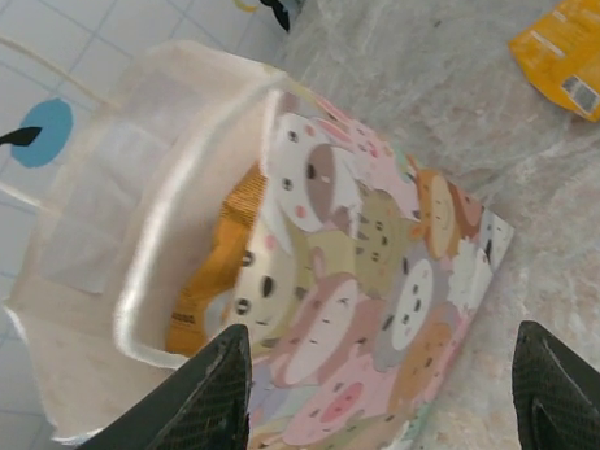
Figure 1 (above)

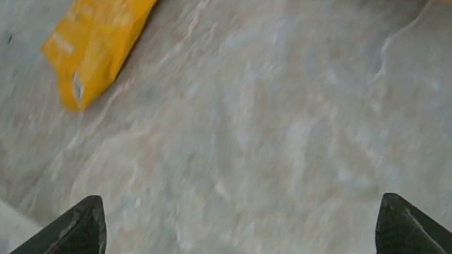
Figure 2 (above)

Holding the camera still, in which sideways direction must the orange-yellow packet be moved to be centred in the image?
right
